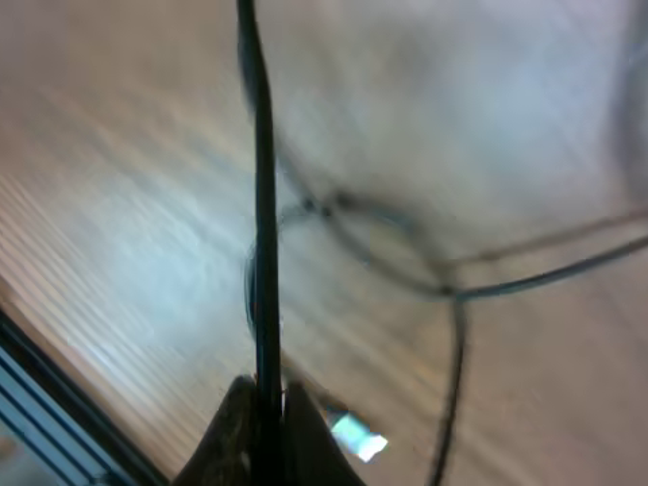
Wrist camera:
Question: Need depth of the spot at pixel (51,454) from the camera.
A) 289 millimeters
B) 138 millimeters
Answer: A

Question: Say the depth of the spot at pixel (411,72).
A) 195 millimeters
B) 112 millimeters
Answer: A

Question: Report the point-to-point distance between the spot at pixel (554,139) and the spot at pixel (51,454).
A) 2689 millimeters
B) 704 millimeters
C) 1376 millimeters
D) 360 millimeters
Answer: D

